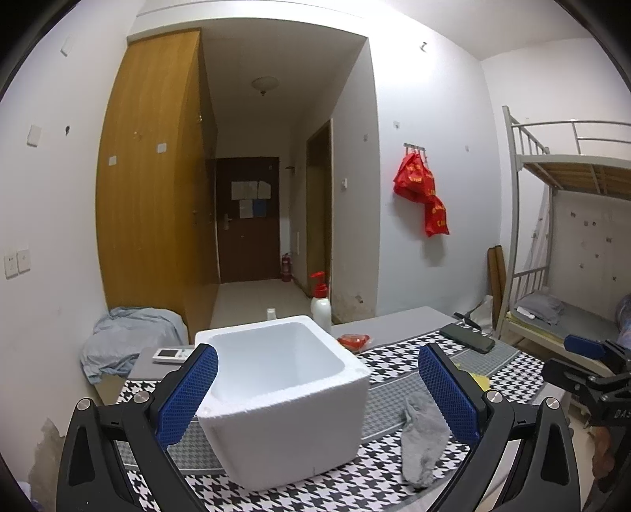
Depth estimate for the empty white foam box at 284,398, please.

19.3 centimeters

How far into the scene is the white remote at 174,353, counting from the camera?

48.7 centimeters

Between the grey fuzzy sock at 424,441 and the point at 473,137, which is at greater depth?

the point at 473,137

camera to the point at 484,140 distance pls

170.2 centimeters

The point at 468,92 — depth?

153.2 centimeters

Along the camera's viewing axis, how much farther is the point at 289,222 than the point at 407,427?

363.1 centimeters

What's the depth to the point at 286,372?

36.4 centimeters

